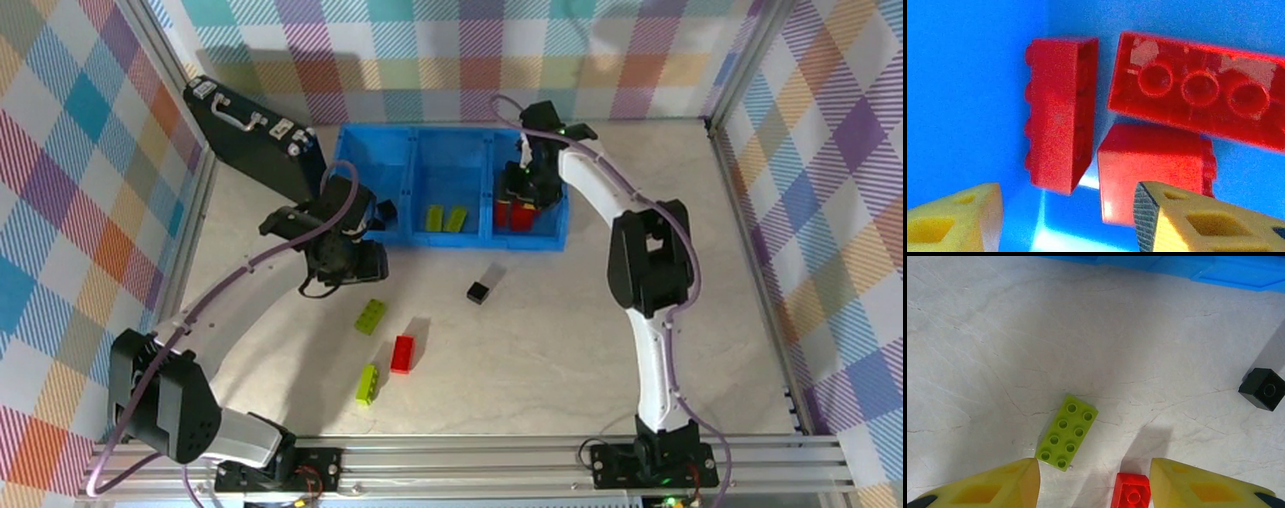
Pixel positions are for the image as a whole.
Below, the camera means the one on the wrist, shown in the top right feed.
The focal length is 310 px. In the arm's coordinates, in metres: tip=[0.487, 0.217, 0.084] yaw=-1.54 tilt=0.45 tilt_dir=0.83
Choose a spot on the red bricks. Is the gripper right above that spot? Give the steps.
Red bricks: at (1208, 90)
Where the gripper would land: (1093, 160)
Offset right in the image: about 0.042 m
Offset up in the image: about 0.027 m
Image right, in the arm's axes = (cos(yaw), sin(yaw)) = (cos(-1.54), sin(-1.54)) = (0.031, -1.000)
Image up, in the arm's axes = (-sin(yaw), cos(yaw)) = (1.000, 0.031)
Move = offset right * image right + offset up * image up = 0.042 * (0.031, -1.000) + 0.027 * (1.000, 0.031) = (0.028, -0.041) m
Goal = tip + move = (0.487, 0.217) + (0.028, -0.041) = (0.515, 0.176) m
Length of the move = sqrt(0.028^2 + (-0.041)^2) = 0.050 m
Lined up (within 0.02 m)? 0.050 >= 0.02, so no
